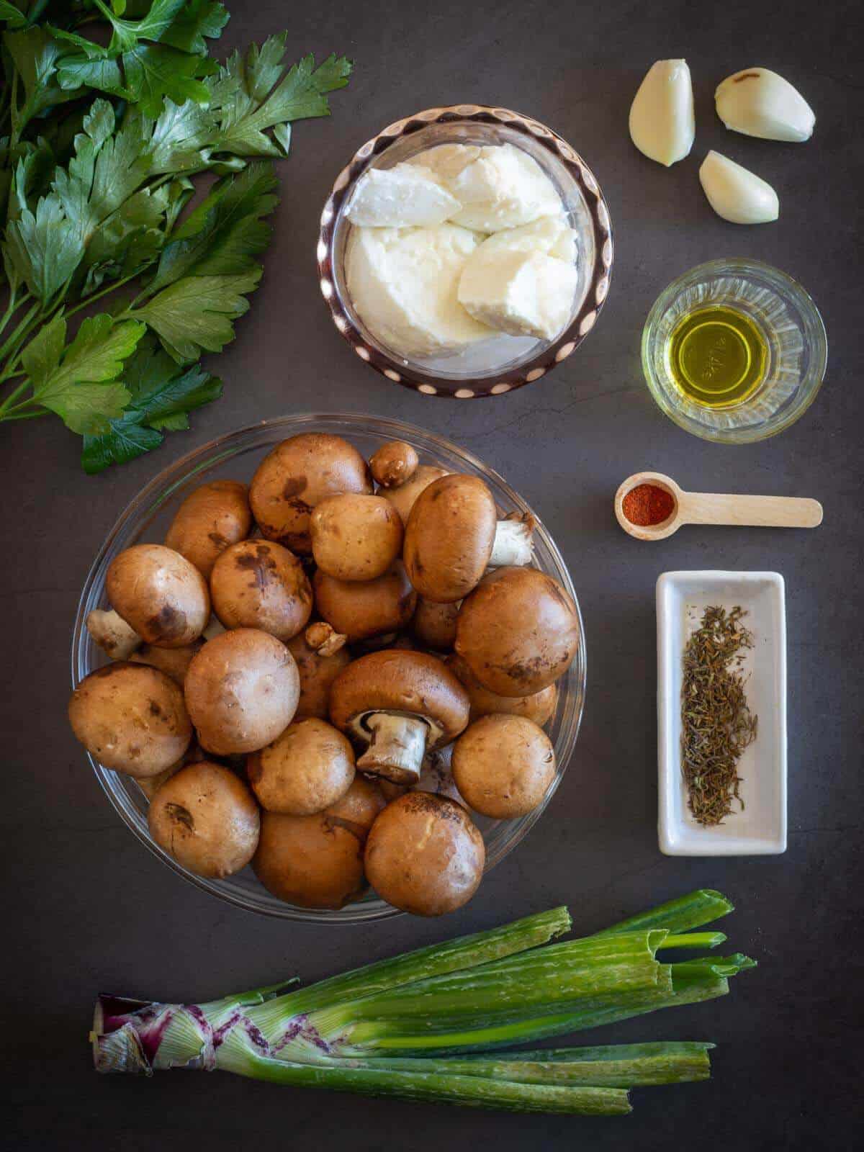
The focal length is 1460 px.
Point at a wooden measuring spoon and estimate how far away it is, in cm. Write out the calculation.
Pixel: (714, 510)
Edge pixels: (615, 505), (821, 514)
Apparent size = √((821 - 615)² + (514 - 505)²) = 206 px
True size ≈ 8.4 cm
Distance = focal length · true size / apparent size = 1460 · 8.4 / 206 = 59.5 cm
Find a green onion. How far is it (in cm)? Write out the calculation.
Pixel: (455, 1017)
Edge pixels: (96, 1053), (750, 965)
Apparent size = √((750 - 96)² + (1053 - 965)²) = 660 px
True size ≈ 25.7 cm
Distance = focal length · true size / apparent size = 1460 · 25.7 / 660 = 56.9 cm
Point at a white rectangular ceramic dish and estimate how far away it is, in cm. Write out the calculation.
Pixel: (760, 698)
Edge pixels: (721, 572), (726, 855)
Apparent size = √((726 - 721)² + (855 - 572)²) = 283 px
True size ≈ 11.5 cm
Distance = focal length · true size / apparent size = 1460 · 11.5 / 283 = 59.3 cm
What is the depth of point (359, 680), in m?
0.508
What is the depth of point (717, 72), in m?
0.604
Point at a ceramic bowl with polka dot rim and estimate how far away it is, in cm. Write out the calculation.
Pixel: (497, 353)
Edge pixels: (458, 399), (489, 109)
Apparent size = √((489 - 458)² + (399 - 109)²) = 292 px
True size ≈ 11.6 cm
Distance = focal length · true size / apparent size = 1460 · 11.6 / 292 = 58.0 cm
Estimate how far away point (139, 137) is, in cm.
54.8
